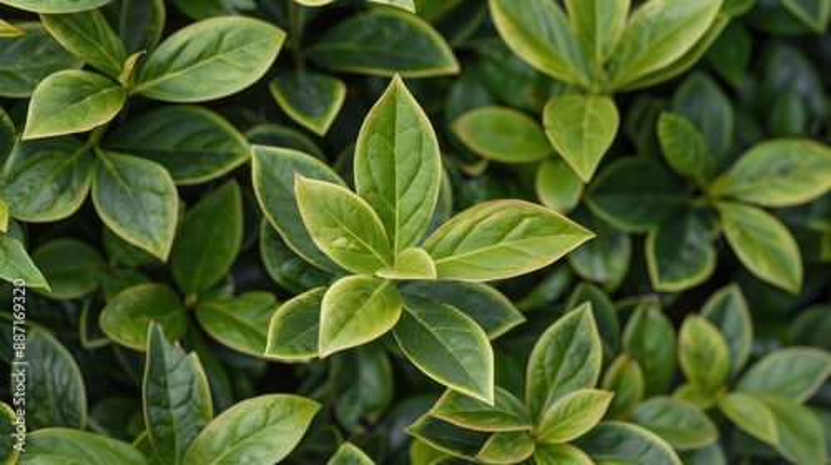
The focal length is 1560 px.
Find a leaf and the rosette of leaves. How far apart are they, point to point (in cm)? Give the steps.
Leaf: pixel (399, 166), depth ≈ 56.0 cm
Rosette of leaves: pixel (399, 251), depth ≈ 56.2 cm
Offset across the image ≈ 3.1 cm
Depth offset = 56.2 − 56.0 = 0.2 cm
Straight-line distance = √(offset across the image² + depth offset²) = √(3.1² + 0.2²) = 3.1 cm
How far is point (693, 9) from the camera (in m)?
0.631
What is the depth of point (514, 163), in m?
0.678
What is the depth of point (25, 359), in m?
0.603
